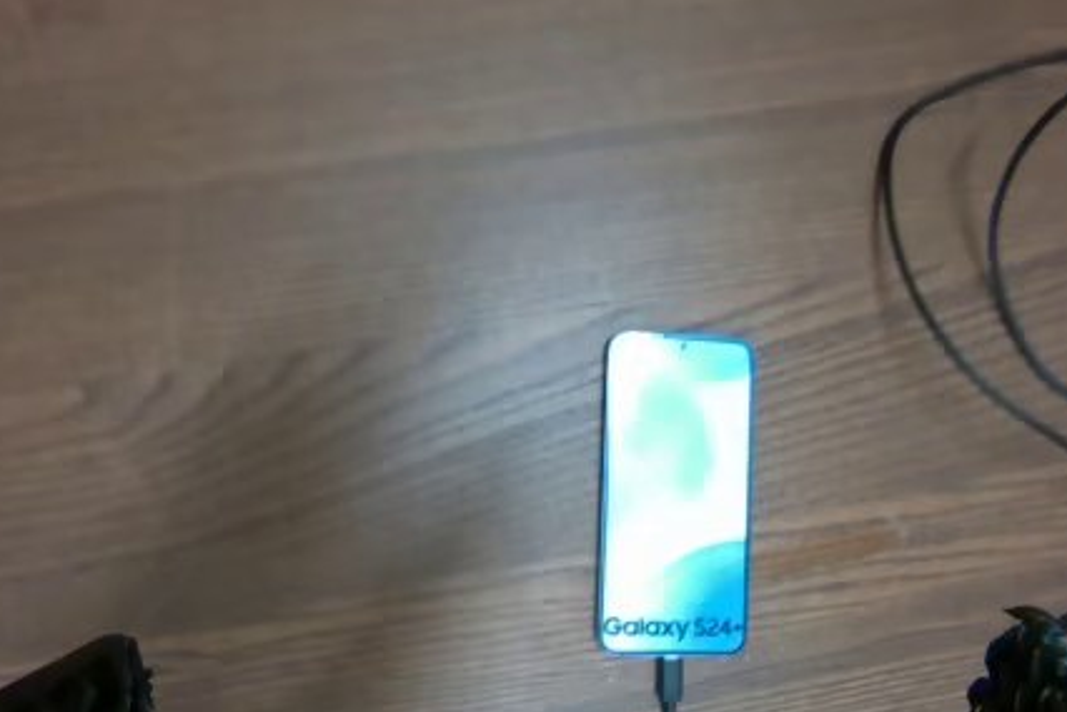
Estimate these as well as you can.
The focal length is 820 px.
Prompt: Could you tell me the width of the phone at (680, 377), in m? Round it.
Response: 0.08 metres

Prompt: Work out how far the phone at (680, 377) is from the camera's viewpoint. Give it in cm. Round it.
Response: 41 centimetres

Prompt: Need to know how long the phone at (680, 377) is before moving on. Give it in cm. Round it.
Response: 16 centimetres

